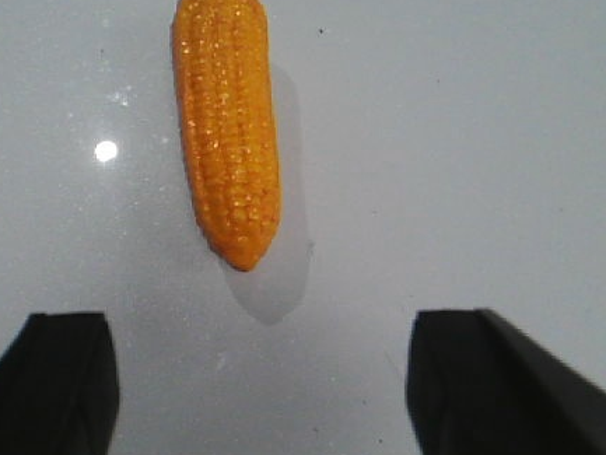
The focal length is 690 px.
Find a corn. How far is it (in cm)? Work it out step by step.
Location: (219, 30)
Edge pixels: (182, 131), (273, 123)
Size in pixels = √((273 − 182)² + (131 − 123)²) = 91 px
Real size ≈ 3.8 cm
Distance = focal length × real size ÷ size in pixels = 690 × 3.8 ÷ 91 = 28.8 cm
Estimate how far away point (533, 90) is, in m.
0.326
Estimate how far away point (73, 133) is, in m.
0.334
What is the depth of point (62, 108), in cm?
34.1
